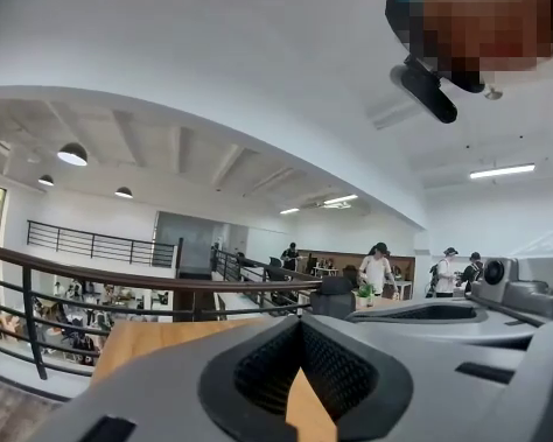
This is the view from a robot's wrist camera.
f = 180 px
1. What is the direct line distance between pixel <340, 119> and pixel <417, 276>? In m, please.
roughly 4.13 metres
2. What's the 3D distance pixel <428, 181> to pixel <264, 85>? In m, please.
roughly 4.23 metres
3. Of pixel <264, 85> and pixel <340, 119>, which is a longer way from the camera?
pixel <340, 119>
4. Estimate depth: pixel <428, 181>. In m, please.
roughly 3.32 metres
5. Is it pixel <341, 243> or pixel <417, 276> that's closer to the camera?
pixel <417, 276>
